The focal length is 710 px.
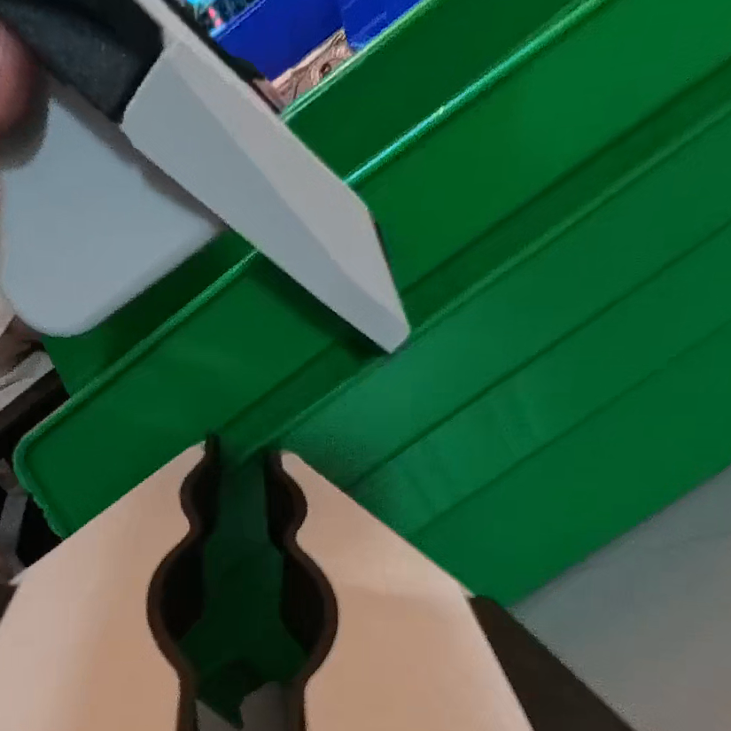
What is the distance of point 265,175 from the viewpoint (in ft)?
0.399

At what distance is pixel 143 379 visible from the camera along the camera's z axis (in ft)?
0.441

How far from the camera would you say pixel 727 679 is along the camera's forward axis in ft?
0.550

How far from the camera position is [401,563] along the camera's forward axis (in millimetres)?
98

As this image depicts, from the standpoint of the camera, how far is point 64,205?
12.8cm

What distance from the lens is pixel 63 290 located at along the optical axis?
0.132 m

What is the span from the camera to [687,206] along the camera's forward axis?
0.168m

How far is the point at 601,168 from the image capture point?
0.159 metres
